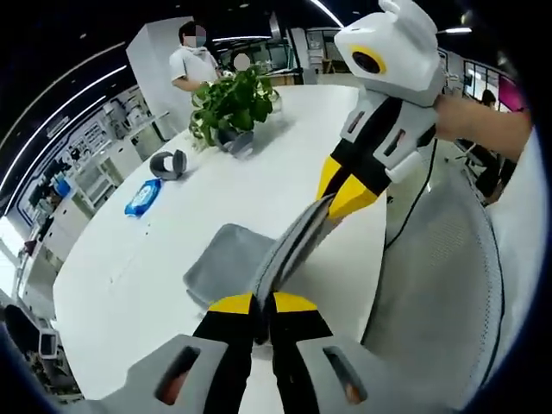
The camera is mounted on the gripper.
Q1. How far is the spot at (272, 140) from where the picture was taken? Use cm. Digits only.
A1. 66.8

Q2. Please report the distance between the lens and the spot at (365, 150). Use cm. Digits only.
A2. 13.9

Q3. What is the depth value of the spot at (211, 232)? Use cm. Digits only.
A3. 41.7

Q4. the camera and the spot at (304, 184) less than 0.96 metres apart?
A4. yes

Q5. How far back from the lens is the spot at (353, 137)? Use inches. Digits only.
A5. 5.6

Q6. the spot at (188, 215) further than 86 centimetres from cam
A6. no

